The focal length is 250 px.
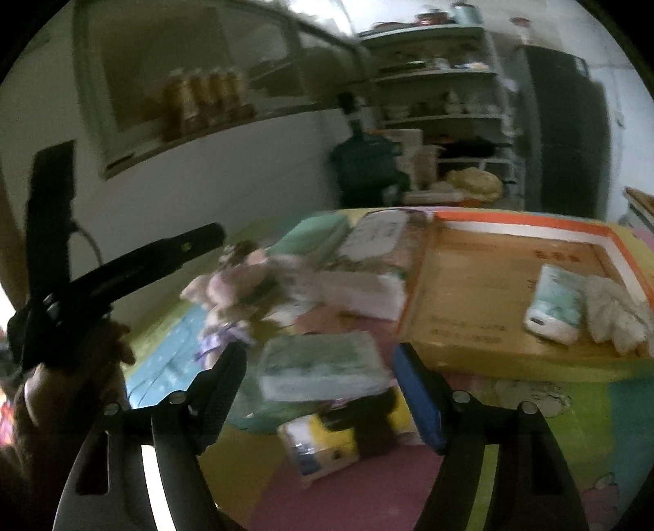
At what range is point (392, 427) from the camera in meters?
0.122

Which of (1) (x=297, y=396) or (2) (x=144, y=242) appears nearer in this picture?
(1) (x=297, y=396)

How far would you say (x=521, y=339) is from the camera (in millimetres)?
157

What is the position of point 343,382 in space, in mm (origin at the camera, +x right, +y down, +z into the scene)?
(12, 59, 136)

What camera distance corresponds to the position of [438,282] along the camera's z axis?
24.6cm

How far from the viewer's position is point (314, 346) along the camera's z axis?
0.161 metres

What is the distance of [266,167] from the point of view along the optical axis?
26.18 inches

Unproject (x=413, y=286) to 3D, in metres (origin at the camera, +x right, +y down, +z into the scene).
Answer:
(0.079, 0.006, 0.208)

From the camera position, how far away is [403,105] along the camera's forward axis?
4.875 ft

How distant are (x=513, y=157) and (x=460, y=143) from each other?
45.6 centimetres

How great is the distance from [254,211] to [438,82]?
6.203ft

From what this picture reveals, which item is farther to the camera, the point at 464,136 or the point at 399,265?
the point at 464,136

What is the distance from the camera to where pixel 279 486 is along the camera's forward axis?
127mm

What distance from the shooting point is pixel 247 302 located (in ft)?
0.927

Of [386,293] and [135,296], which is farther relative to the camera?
[135,296]

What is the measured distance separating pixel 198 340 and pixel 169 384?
0.073 metres

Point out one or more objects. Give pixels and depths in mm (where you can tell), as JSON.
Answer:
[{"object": "green-printed tissue pack", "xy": [323, 364], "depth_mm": 146}, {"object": "shallow cardboard box lid", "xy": [462, 286], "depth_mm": 229}, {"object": "pale cloth", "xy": [617, 311]}]

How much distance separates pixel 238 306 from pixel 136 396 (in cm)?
18.2
